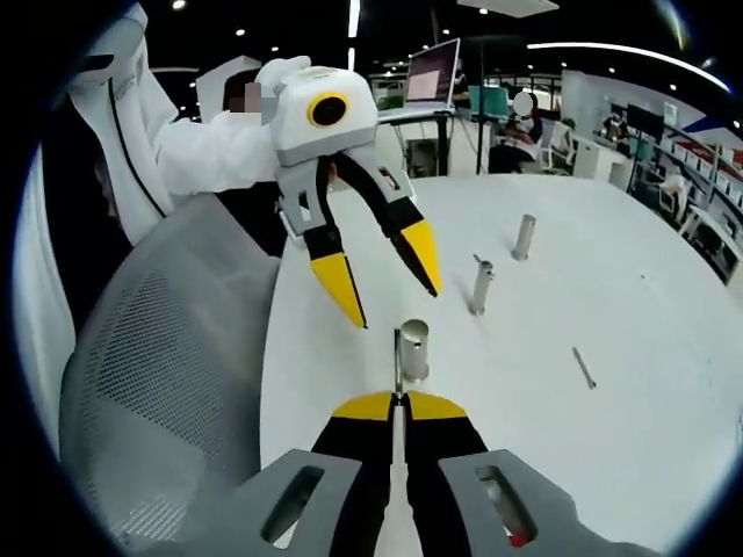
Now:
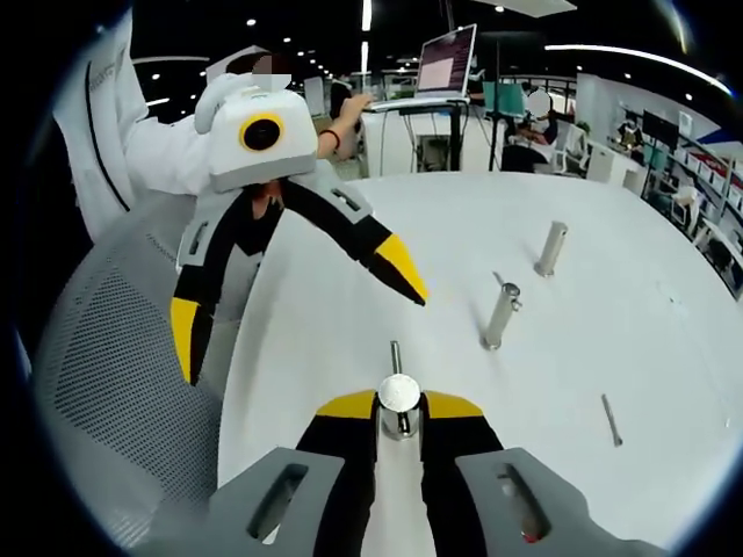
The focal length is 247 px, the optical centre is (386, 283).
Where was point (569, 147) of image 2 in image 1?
[555, 144]
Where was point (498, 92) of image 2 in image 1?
[483, 95]
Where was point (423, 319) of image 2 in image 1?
[422, 296]
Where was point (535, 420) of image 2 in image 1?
[517, 366]
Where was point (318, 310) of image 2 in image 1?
hidden
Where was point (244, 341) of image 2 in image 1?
[276, 323]
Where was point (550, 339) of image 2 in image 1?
[526, 307]
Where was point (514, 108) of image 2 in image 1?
[499, 110]
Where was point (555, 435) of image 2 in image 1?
[536, 378]
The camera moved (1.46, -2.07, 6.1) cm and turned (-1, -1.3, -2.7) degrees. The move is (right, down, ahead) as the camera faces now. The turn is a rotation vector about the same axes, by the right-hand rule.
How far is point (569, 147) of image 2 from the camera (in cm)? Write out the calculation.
Match in image 1: (555, 144)
Lens distortion: too large to triangulate
Depth by eye ≈ 200.0 cm
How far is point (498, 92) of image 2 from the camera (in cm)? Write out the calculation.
Match in image 1: (483, 95)
Lens distortion: too large to triangulate
Depth by eye ≈ 118.8 cm
